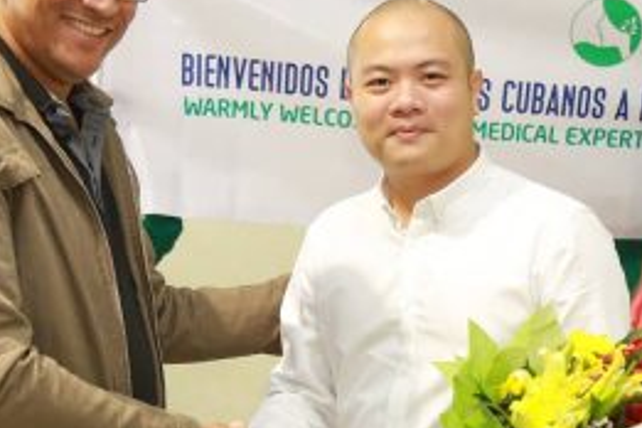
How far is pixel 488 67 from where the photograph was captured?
3.30 meters

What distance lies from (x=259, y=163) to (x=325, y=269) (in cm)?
136

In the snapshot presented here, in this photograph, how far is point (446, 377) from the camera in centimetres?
177

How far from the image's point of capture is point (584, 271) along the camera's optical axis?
69.5 inches

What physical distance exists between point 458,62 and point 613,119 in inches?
62.8

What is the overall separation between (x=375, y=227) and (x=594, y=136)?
4.99 feet

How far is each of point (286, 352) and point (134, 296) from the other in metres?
0.25

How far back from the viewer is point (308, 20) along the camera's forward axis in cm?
326

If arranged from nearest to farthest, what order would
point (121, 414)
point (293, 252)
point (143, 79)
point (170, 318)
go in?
point (121, 414) → point (170, 318) → point (143, 79) → point (293, 252)

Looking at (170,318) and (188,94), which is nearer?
(170,318)

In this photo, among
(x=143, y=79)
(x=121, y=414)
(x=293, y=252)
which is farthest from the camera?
(x=293, y=252)

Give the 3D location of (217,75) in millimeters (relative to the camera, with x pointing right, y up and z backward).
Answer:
(-240, 323, -3241)

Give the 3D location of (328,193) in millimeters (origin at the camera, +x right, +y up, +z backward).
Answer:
(18, 50, -3316)

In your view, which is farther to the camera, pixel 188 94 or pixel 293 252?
pixel 293 252

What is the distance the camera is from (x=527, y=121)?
3.32m

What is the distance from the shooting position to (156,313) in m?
2.23

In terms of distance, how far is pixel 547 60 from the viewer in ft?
10.8

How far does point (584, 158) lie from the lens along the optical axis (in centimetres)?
330

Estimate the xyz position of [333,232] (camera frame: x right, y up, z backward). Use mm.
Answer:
(18, -27, -1975)

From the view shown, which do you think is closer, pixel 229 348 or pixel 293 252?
pixel 229 348

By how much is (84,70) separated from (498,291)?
64cm

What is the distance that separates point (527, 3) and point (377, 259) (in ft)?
5.16
